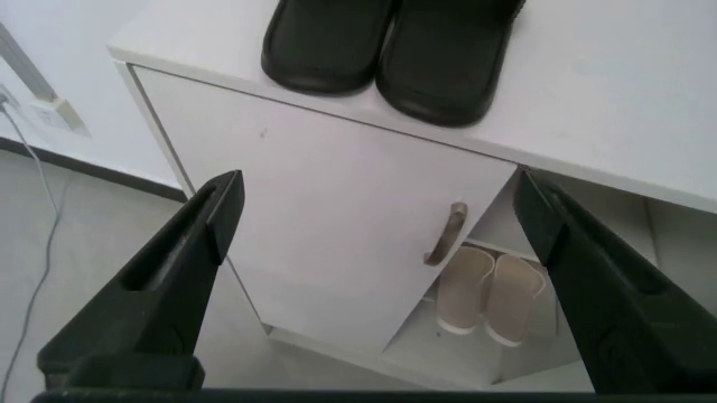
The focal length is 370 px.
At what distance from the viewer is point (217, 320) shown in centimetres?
91.4

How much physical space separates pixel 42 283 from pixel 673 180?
4.232 feet

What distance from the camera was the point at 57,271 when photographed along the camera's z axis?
975mm

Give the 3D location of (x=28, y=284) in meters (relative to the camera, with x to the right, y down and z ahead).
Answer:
(-0.870, 0.224, 0.959)

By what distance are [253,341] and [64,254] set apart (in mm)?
596

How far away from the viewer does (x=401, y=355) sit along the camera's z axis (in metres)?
0.761

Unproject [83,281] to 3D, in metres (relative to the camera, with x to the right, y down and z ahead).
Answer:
(-0.726, 0.216, 0.962)

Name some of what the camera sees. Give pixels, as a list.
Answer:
- pale slippers (487, 293)
- curved handle (448, 234)

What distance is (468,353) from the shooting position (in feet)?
2.496

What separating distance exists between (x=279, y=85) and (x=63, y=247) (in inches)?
42.51

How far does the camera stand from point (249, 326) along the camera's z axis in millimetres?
907

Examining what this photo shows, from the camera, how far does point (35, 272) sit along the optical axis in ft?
3.197

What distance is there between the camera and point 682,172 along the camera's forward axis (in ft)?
0.756

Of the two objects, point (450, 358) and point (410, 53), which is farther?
point (450, 358)

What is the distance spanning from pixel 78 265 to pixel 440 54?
1123 millimetres

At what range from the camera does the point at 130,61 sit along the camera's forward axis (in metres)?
0.291

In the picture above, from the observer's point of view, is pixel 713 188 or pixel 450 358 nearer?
pixel 713 188
